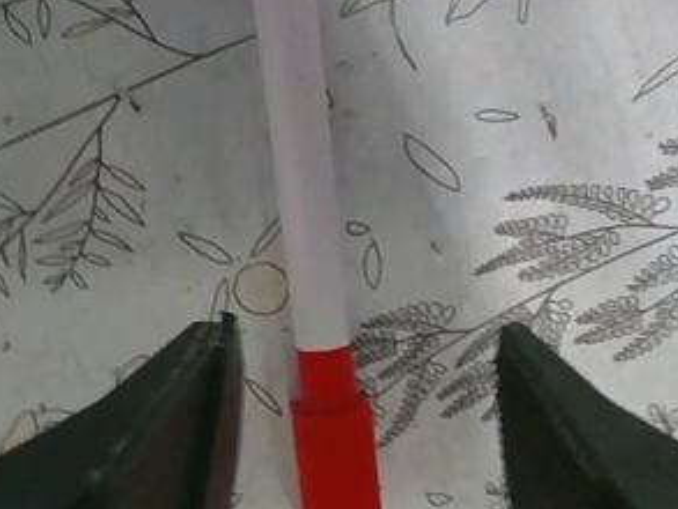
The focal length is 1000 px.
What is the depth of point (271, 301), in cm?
16.6
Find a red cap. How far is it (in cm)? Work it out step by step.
Pixel: (336, 470)
Endpoints: (297, 455), (375, 448)
Span in pixels = √((375 − 297)² + (455 − 448)²) = 78 px
Physical span ≈ 1.3 cm
Depth = focal length × physical span ÷ span in pixels = 1000 × 1.3 ÷ 78 = 16.7 cm
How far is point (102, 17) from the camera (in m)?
0.16
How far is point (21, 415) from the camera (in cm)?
16.2
